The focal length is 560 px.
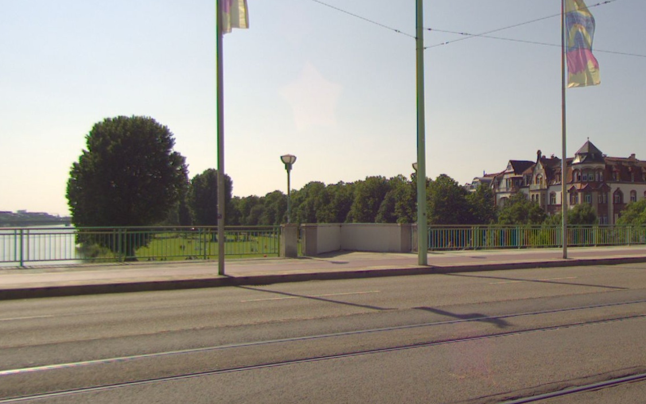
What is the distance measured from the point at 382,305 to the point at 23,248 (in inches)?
516

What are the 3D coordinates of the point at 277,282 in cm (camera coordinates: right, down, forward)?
(-106, 187, 1394)

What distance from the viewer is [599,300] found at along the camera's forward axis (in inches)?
336

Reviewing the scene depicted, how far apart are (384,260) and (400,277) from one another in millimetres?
2909

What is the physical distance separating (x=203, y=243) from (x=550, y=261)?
11.6m

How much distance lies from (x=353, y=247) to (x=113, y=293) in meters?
11.4

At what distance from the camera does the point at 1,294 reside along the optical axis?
498 inches

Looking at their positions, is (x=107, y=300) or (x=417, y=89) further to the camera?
(x=417, y=89)

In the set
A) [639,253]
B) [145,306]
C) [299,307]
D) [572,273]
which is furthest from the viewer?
[639,253]

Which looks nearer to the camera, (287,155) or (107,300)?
(107,300)

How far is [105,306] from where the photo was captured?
10.4m

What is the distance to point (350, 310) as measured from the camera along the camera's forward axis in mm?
8228

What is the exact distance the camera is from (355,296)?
1052cm

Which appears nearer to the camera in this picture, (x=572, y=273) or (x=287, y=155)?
(x=572, y=273)

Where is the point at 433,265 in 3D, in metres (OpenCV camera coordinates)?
(3.30, 1.82, 16.53)

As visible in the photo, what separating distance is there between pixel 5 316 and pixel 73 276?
4547 mm

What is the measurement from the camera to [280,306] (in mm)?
9543

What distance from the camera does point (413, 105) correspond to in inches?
676

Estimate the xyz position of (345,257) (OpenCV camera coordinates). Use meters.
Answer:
(0.73, 1.69, 17.80)

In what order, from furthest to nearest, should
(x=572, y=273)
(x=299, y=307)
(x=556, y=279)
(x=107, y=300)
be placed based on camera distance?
(x=572, y=273), (x=556, y=279), (x=107, y=300), (x=299, y=307)

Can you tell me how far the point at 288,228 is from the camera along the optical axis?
2021 centimetres

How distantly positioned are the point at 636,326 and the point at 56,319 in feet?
27.0

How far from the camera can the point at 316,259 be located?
1769 centimetres
